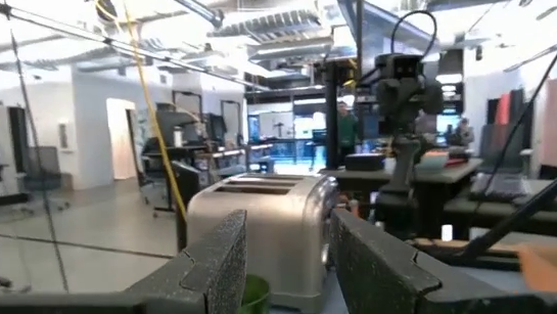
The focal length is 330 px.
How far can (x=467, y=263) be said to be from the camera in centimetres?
73.3

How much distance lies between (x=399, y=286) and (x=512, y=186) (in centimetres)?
123.6

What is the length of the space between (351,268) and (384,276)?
0.020m

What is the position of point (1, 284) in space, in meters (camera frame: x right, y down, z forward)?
(-2.267, 1.046, 2.573)

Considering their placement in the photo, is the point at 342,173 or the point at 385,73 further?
the point at 342,173

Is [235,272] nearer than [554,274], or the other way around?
[235,272]

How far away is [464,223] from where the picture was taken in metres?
1.038

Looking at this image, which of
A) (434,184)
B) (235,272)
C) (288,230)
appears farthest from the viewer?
(434,184)

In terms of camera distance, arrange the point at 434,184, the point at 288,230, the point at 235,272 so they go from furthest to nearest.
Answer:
the point at 434,184 > the point at 288,230 > the point at 235,272

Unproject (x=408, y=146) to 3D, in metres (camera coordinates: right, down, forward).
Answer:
(0.285, -0.022, 0.739)

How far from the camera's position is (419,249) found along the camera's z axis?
0.801 meters

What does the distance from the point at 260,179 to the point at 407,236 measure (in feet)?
1.195

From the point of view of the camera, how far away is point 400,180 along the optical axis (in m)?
0.751

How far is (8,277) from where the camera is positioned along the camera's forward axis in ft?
9.064

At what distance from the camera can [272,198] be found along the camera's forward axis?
0.564 m

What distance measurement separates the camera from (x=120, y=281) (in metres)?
2.706

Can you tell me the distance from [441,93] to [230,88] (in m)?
4.434

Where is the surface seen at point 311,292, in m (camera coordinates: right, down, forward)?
(0.054, 0.222, 0.539)

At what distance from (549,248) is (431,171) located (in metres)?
0.481

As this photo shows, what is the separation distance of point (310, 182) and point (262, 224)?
159mm

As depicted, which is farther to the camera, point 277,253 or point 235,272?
point 277,253

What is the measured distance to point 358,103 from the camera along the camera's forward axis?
582 millimetres

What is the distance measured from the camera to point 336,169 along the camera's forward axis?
128.2 cm
